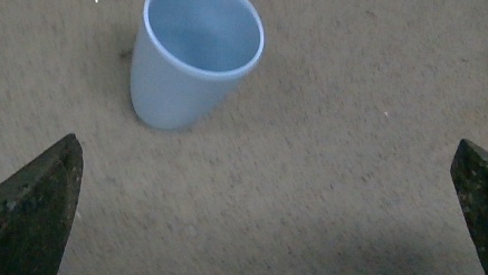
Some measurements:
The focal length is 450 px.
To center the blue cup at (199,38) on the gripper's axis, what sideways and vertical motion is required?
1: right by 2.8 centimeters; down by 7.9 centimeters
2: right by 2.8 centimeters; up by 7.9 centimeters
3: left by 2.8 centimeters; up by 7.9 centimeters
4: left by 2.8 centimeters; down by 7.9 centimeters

4

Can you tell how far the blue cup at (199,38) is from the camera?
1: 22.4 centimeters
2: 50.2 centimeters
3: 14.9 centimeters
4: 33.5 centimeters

4

